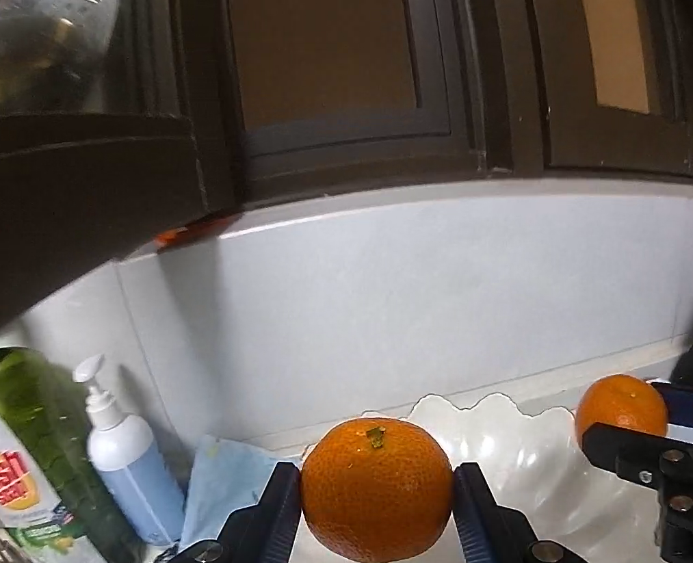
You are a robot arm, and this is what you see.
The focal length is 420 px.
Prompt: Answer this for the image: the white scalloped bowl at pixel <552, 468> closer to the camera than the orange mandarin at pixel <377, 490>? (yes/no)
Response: No

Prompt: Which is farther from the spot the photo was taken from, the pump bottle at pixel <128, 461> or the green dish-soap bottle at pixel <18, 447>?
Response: The pump bottle

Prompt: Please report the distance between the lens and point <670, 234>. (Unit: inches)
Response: 14.9 in

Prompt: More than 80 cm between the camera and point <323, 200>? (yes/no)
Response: No

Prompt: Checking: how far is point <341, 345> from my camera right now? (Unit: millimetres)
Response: 356 mm

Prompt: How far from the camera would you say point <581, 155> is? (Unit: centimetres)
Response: 40.7 cm

